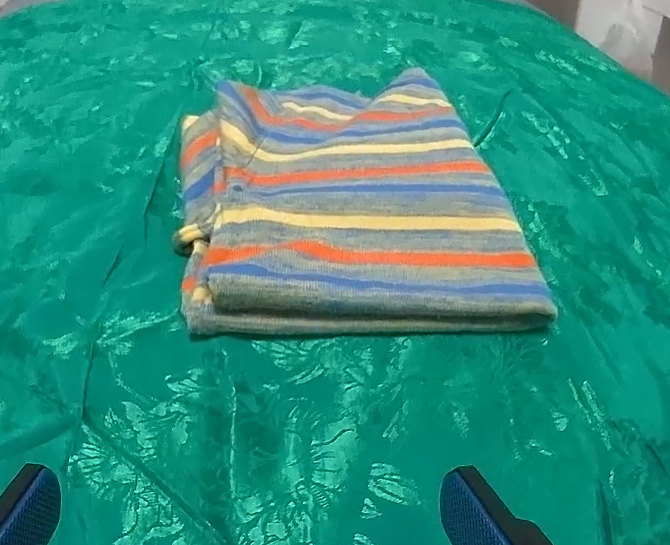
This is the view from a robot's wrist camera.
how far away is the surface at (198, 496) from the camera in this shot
Approximately 16.4 cm
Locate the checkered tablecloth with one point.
I'd need a view that shows the checkered tablecloth, and this one doesn't.
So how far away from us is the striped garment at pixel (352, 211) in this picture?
Approximately 27.0 cm
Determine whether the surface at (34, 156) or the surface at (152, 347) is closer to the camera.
The surface at (152, 347)
